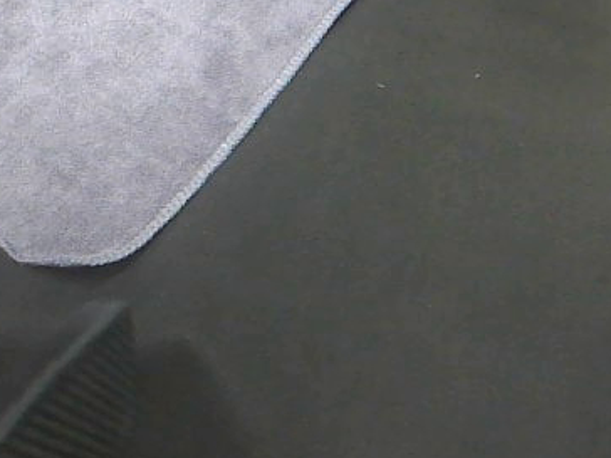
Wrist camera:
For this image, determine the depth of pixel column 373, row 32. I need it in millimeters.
421
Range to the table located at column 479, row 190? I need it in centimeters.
38
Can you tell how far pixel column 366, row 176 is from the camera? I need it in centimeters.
38
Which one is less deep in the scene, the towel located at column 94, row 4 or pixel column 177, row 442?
pixel column 177, row 442
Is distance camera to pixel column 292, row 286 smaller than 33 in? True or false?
True.
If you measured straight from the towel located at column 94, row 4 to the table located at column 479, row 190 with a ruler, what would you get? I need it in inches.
9
